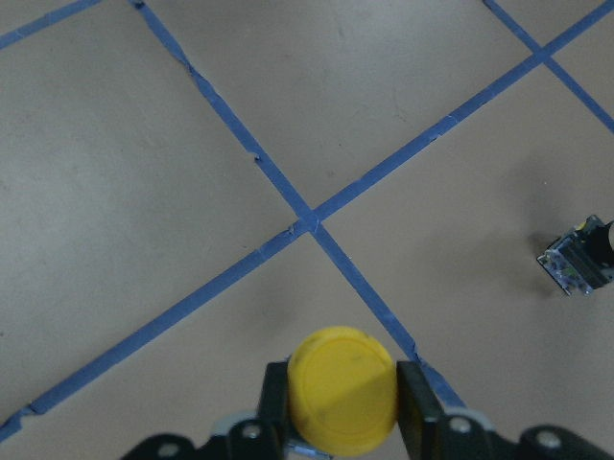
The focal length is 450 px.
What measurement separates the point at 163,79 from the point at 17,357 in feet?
0.672

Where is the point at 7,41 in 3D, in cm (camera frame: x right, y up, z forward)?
(-21.9, 13.7, 32.0)

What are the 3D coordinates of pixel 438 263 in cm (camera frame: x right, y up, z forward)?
(8.7, -2.2, 29.8)

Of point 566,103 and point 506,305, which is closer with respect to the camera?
point 506,305

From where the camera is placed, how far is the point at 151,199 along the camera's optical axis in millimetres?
294

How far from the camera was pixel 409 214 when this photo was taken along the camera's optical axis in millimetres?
307

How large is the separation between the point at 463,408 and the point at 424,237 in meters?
0.110

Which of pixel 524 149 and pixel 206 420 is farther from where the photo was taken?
pixel 524 149

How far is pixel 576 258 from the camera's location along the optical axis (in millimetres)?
276

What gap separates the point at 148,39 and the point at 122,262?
0.169m

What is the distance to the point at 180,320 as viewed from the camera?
0.896ft

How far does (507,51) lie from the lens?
0.356 m

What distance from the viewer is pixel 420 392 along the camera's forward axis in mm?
134

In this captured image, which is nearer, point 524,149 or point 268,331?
point 268,331

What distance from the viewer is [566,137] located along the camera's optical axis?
13.24 inches

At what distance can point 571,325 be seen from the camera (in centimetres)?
29.3

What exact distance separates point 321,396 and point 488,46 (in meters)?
0.325
